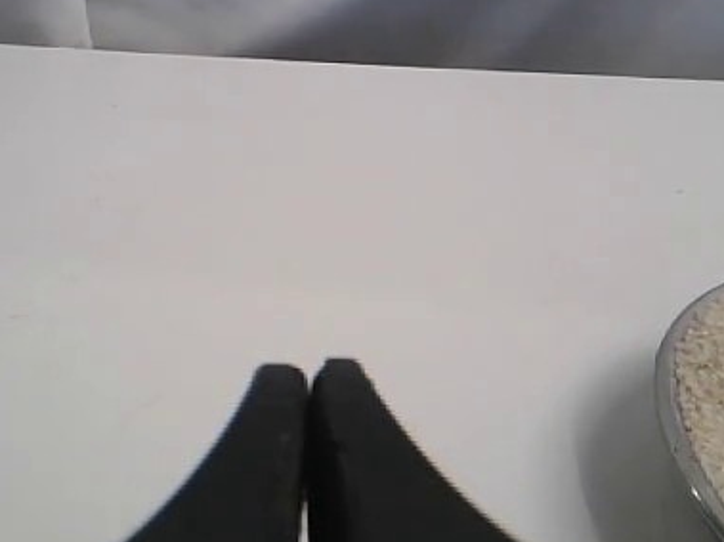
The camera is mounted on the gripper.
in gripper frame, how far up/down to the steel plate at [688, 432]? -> down by 104 millimetres
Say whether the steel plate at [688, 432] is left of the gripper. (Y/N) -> N
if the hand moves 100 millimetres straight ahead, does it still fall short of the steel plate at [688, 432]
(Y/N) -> Y
